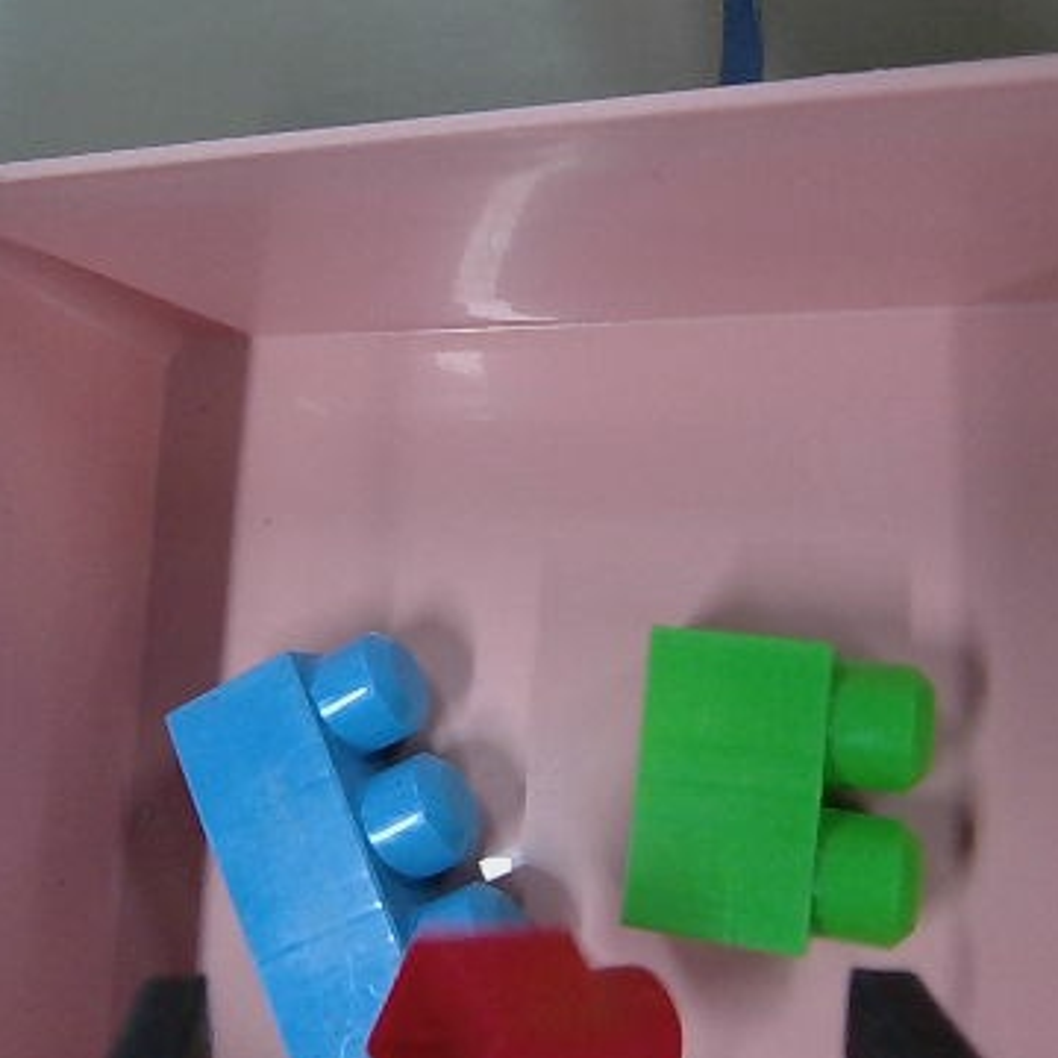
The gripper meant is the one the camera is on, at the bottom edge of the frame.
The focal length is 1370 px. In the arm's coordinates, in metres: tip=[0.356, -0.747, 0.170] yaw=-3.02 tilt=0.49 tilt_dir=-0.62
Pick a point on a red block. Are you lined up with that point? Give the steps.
Red block: pixel (512, 1044)
Spot straight below the gripper: (721, 942)
Offset right in the picture ≈ -0.030 m
Offset up in the picture ≈ -0.013 m
Picture right, in the arm's axes = (cos(yaw), sin(yaw)) = (cos(-3.02), sin(-3.02)) = (-0.993, -0.121)
Picture up, in the arm's axes = (-sin(yaw), cos(yaw)) = (0.121, -0.993)
Move = offset right × picture right + offset up × picture up = -0.030 × (-0.993, -0.121) + (-0.013) × (0.121, -0.993) = (0.028, 0.017) m
Target = tip + move = (0.356, -0.747) + (0.028, 0.017) = (0.384, -0.730) m
Length of the move = √(0.028² + 0.017²) = 0.033 m
Lined up (within 0.02 m)? 0.033 ≥ 0.02, so no
